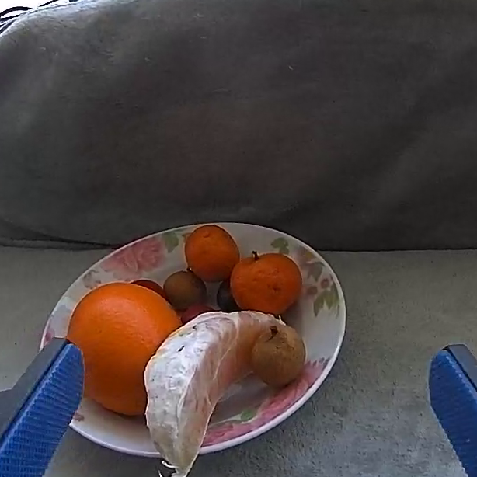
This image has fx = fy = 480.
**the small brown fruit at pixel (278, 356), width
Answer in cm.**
~2.8 cm

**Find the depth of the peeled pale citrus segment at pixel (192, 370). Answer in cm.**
~19.0 cm

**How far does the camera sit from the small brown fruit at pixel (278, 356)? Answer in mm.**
~218 mm

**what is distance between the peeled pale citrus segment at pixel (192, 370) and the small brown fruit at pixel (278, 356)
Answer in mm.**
~47 mm

